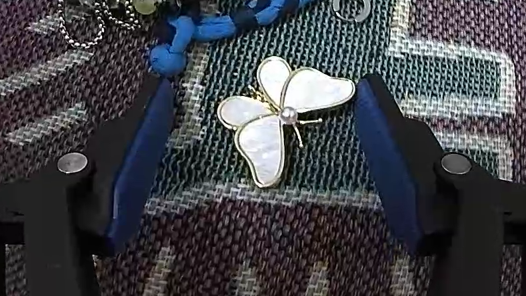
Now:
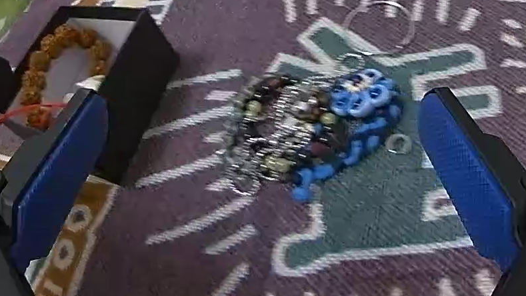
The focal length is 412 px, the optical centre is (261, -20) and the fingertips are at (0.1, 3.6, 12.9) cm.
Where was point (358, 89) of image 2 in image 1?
out of view
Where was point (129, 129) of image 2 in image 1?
out of view
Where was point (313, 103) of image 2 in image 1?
out of view
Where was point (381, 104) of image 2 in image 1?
out of view
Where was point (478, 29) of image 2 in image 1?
out of view
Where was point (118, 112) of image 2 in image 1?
out of view
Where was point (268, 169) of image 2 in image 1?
[122, 7]
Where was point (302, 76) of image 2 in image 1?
out of view
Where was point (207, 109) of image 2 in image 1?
out of view
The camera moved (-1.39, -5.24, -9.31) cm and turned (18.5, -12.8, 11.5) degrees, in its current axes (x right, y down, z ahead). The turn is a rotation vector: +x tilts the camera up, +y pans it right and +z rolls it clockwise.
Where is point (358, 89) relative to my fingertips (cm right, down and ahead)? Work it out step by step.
Same point in image 1: out of view, so can't triangulate
Depth: about 23.2 cm
Right of the camera: about 5.7 cm
Down from the camera: about 6.4 cm
Offset = (right, down, depth) - fingertips = (5.7, 6.4, 23.2) - (0.1, 3.6, 12.9) = (5.6, 2.8, 10.3) cm
Would the fingertips close on that exact spot? no
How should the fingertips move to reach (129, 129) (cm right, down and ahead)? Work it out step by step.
Same point in image 1: out of view, so can't triangulate
Depth: about 25.6 cm
Right of the camera: about -9.0 cm
Down from the camera: about 10.1 cm
Offset = (right, down, depth) - fingertips = (-9.0, 10.1, 25.6) - (0.1, 3.6, 12.9) = (-9.1, 6.5, 12.7) cm
Would the fingertips close on that exact spot? no
